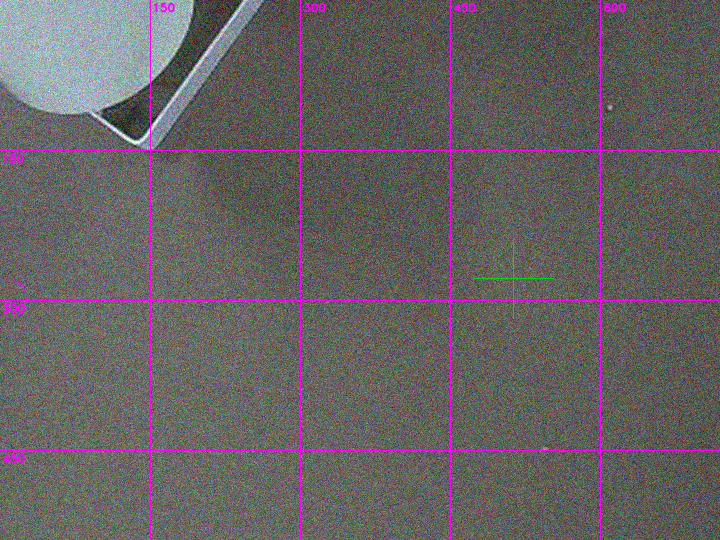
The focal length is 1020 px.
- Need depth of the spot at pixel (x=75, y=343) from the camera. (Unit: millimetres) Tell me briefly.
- About 418 millimetres from the camera.
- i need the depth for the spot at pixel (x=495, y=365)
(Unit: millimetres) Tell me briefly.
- Looks like 392 millimetres.
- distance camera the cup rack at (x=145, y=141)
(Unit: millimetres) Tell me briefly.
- 410 millimetres from the camera.
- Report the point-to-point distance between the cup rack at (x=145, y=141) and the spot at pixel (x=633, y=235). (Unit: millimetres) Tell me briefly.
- I'd say 195 millimetres.
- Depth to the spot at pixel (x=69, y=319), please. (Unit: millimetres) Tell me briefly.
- Roughly 419 millimetres.
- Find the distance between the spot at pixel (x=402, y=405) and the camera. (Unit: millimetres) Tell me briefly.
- Looks like 396 millimetres.
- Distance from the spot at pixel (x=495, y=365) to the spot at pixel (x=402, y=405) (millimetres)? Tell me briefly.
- Best guess: 39 millimetres.
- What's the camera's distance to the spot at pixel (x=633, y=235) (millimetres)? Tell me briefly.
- The camera is 387 millimetres from the spot at pixel (x=633, y=235).
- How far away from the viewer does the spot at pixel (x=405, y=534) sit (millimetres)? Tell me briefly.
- I'd estimate 393 millimetres.
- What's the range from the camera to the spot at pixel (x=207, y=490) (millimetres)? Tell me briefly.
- Roughly 406 millimetres from the viewpoint.
